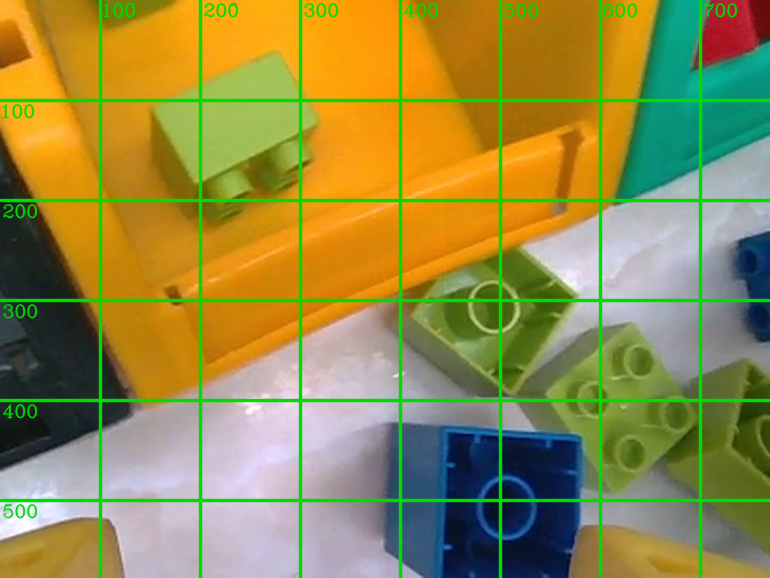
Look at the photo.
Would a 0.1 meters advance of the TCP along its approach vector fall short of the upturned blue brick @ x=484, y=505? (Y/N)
N

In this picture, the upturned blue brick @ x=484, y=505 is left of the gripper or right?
right

